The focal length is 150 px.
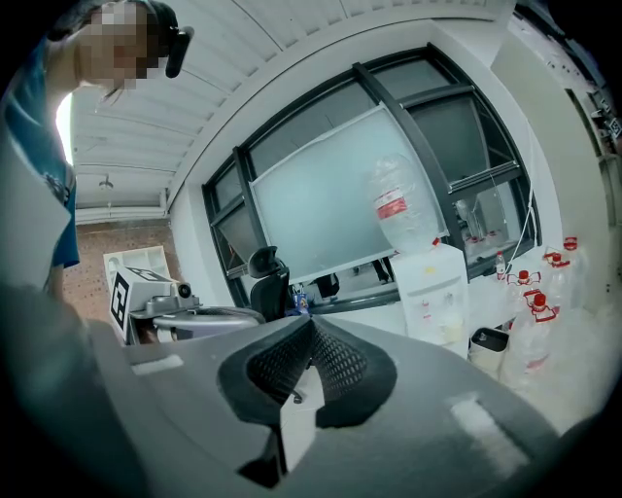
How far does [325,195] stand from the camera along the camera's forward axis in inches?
49.56

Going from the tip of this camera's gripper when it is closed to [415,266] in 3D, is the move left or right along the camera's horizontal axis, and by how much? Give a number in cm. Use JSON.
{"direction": "right", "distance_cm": 41.9}

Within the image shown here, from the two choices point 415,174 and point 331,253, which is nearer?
point 415,174

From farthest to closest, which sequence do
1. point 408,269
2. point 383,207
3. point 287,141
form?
point 287,141 > point 383,207 > point 408,269

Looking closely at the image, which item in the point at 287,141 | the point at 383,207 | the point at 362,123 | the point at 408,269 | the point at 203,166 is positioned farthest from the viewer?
the point at 203,166

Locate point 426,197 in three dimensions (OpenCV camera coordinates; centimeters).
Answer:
(48.5, -20.1, 51.5)

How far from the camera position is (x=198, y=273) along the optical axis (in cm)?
179.5

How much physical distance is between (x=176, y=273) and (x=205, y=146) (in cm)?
217.8

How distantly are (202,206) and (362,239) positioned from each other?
2273 millimetres

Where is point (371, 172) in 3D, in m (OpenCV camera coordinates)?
(0.262, -0.318, 0.579)

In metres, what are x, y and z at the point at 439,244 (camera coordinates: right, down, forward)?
(0.577, -0.003, 0.540)

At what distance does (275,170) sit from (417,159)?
4.334 feet

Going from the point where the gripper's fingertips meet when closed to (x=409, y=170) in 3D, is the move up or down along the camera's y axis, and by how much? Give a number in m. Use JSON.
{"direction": "up", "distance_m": 0.367}

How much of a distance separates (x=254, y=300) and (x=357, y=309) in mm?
972

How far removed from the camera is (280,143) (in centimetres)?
144.7

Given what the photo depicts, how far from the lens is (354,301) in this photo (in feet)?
4.53

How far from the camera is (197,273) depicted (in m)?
1.81

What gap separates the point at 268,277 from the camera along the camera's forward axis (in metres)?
0.80

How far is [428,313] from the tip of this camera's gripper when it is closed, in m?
0.70

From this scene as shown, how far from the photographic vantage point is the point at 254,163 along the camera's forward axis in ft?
5.38

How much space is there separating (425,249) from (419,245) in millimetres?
33

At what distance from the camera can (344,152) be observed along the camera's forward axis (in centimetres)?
113.1

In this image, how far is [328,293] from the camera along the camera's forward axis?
5.595 ft

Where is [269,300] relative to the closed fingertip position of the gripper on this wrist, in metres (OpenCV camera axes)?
(-0.246, 0.277, 0.731)

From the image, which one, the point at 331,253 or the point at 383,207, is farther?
the point at 331,253

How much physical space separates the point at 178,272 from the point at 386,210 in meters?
3.19

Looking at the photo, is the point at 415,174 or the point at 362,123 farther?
the point at 362,123
